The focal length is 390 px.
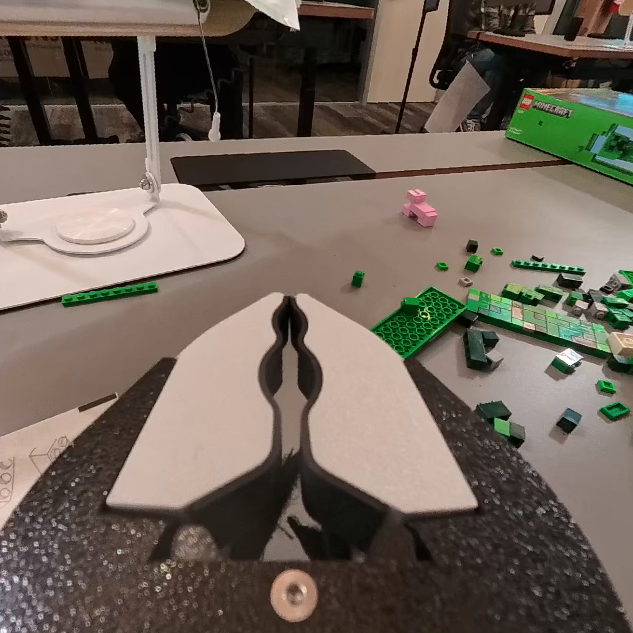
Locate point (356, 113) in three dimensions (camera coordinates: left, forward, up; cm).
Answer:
(-35.7, 379.3, 193.5)

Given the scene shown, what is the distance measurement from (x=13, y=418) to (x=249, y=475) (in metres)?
0.193

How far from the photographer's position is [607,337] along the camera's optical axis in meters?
0.295

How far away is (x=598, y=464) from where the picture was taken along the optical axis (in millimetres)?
217

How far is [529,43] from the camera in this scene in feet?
7.170

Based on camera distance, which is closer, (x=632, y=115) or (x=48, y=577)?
(x=48, y=577)

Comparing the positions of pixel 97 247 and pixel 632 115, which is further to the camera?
pixel 632 115

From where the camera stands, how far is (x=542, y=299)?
336 mm

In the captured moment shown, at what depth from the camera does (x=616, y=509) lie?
7.82 inches

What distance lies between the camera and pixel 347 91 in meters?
4.041

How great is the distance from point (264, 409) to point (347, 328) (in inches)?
1.49

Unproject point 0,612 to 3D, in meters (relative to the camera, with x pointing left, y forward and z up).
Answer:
(0.042, 0.047, -0.039)

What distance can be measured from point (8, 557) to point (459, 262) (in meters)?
0.372

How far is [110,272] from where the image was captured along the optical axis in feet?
0.951

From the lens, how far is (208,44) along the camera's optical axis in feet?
4.727

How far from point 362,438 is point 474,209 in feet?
1.489

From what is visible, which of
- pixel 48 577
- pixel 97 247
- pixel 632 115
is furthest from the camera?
pixel 632 115

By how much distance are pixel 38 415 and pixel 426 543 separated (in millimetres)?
212

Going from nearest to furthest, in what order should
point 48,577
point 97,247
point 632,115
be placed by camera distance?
1. point 48,577
2. point 97,247
3. point 632,115

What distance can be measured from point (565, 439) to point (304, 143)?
52.4 cm

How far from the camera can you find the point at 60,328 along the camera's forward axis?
0.243 m

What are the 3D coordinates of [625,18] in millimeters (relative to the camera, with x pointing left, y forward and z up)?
(-2281, 3142, 2223)
